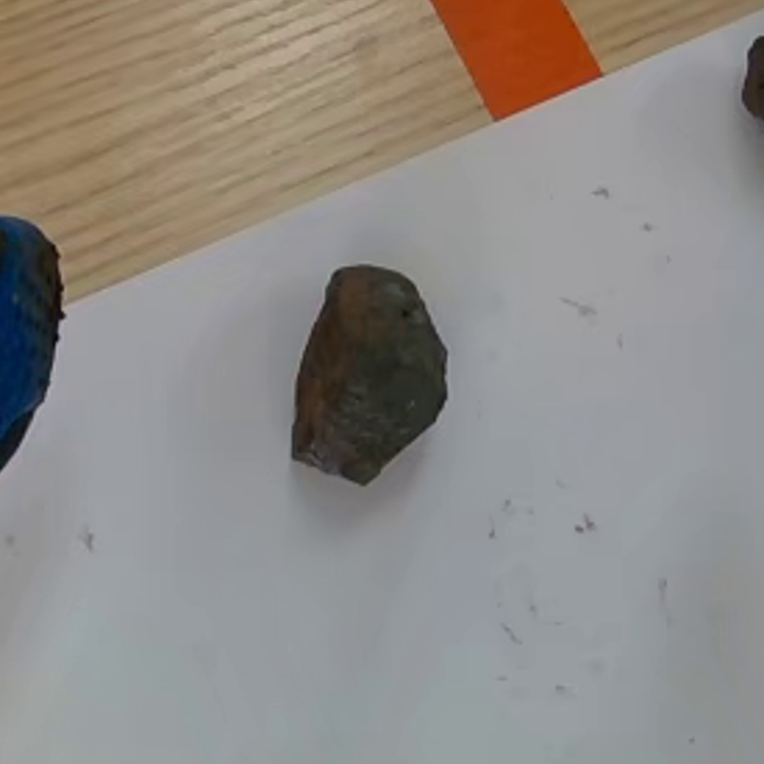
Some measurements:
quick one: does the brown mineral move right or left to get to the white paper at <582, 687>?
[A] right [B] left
A
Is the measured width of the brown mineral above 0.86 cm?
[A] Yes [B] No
A
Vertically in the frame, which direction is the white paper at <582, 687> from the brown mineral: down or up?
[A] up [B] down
B
